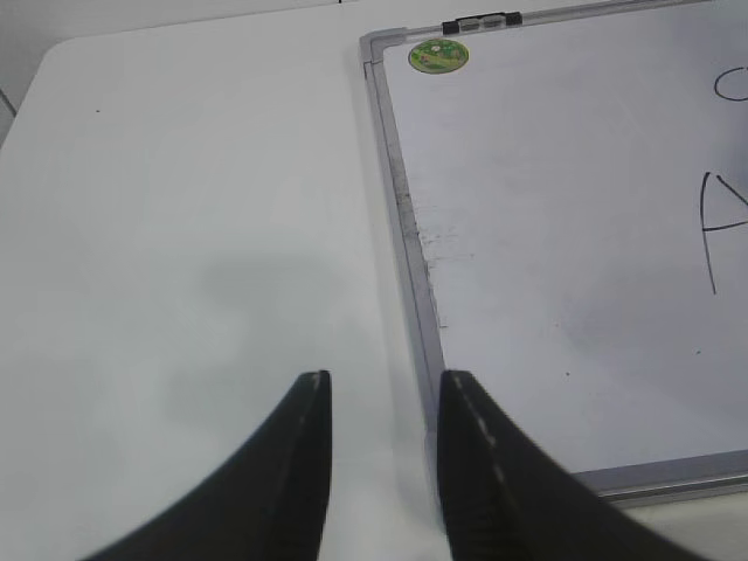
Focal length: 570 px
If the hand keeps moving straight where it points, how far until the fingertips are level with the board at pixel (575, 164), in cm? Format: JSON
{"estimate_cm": 33.4}

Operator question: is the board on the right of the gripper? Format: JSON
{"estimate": true}

